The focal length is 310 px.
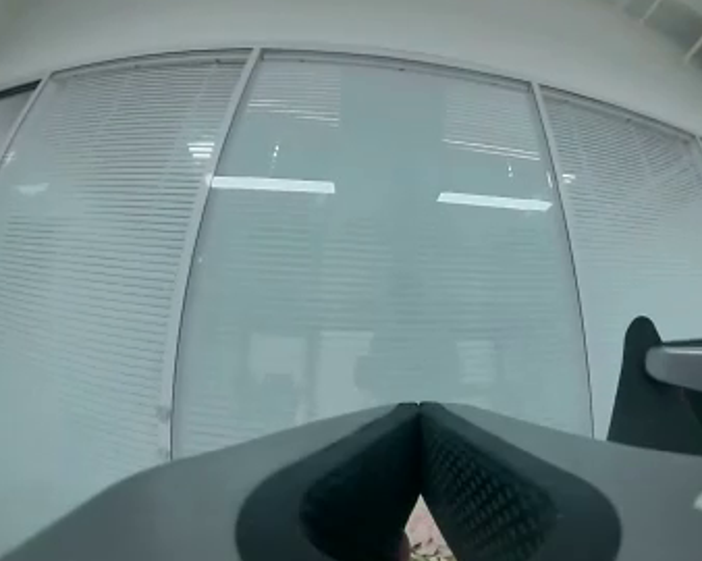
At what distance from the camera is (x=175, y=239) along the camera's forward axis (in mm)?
823

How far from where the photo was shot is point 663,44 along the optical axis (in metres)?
1.113

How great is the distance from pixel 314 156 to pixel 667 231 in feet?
4.308

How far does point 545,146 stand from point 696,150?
3.573ft

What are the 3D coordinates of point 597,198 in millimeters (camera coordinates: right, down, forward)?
(832, -274, 833)

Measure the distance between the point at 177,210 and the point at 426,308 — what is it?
2.388 ft

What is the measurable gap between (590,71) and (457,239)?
1.190m

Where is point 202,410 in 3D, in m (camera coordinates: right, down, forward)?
(-0.355, 0.304, 0.714)

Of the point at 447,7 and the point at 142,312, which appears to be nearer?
the point at 142,312

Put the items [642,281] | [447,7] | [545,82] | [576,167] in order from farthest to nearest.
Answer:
[447,7], [545,82], [576,167], [642,281]

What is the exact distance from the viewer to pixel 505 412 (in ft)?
2.247

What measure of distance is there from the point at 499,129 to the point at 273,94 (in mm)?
774

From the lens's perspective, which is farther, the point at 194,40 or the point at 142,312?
the point at 194,40

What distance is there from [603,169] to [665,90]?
1.021m

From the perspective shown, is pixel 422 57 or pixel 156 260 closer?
pixel 156 260

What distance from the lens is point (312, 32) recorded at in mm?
1010

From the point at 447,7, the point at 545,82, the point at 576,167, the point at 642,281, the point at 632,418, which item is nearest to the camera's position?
the point at 632,418

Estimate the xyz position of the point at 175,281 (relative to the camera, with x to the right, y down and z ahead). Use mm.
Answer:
(-453, 8, 792)

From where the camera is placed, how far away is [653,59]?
105.4 cm

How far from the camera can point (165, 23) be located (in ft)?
3.475

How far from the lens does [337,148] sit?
882 mm

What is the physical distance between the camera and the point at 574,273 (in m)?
0.767

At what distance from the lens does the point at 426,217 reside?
820 millimetres
